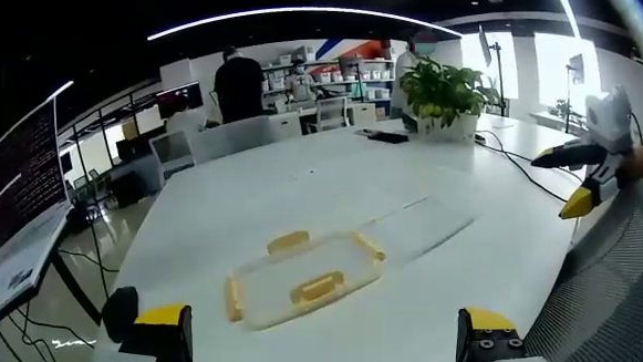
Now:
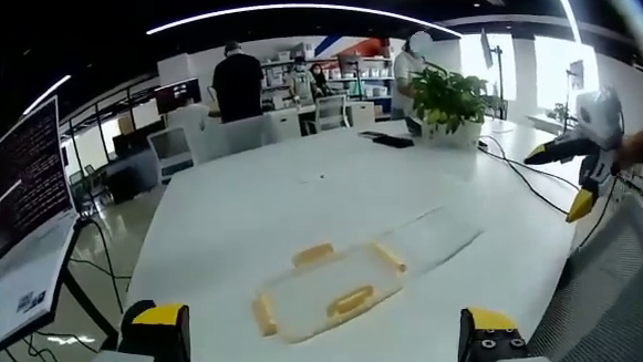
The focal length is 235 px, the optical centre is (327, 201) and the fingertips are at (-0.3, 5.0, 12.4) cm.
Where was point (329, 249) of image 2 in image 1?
[305, 237]
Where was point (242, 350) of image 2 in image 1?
[208, 335]
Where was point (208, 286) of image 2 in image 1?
[187, 274]
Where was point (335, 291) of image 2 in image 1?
[303, 277]
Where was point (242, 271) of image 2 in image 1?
[220, 260]
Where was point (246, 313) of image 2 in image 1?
[217, 300]
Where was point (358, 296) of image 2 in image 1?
[324, 282]
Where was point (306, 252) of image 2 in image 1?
[280, 239]
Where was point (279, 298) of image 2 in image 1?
[248, 284]
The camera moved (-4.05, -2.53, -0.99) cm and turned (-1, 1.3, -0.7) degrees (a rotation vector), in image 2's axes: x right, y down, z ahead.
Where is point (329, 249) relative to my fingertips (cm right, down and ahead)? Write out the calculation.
In image 1: (305, 237)
Lens distortion: small
Without the rotation = (305, 237) rotated by (1, -1.3, 0.7) degrees = (299, 233)
Disparity in x = 299 − 329 = -30 px
Pixels from centre = 299 − 327 = -28 px
Depth = (focal length × move right − pixels from centre × move ahead) / disparity = (235 × (-4.05) − (-28) × (-0.99)) / (-30) = (-951.75 − 27.72) / (-30) = -979.47 / (-30) = 32.6 cm
Right of the camera = (x − centre x) × depth / focal length = (329 − 327) × 32.6 / 235 = 0.3 cm
Down from the camera = (y − centre y) × depth / focal length = (249 − 201) × 32.6 / 235 = 6.7 cm
From the fingertips = (right, down, depth) − fingertips = (0.3, 6.7, 32.6) − (-0.3, 5.0, 12.4) = (0.6, 1.7, 20.2) cm
Between the fingers? no
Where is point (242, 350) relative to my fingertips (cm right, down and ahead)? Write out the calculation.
In image 1: (208, 335)
Lens distortion: too large to triangulate
Estimated depth ≈ 21.2 cm
Right of the camera ≈ -9.5 cm
Down from the camera ≈ 16.6 cm
From the fingertips = (right, down, depth) − fingertips = (-9.5, 16.6, 21.2) − (-0.3, 5.0, 12.4) = (-9.2, 11.6, 8.8) cm
Between the fingers? no
